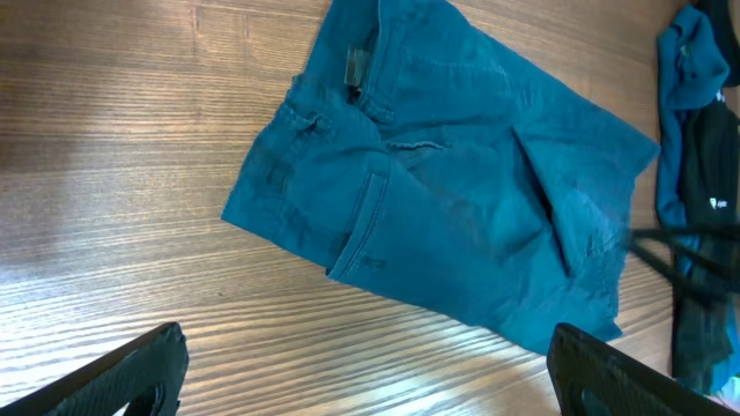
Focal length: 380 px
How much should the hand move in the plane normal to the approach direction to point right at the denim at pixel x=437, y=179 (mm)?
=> 63 millimeters to the right, 59 millimeters down
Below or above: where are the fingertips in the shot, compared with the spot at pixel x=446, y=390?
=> above
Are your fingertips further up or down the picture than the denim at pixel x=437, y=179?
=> down
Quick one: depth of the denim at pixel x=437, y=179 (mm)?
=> 354 millimeters
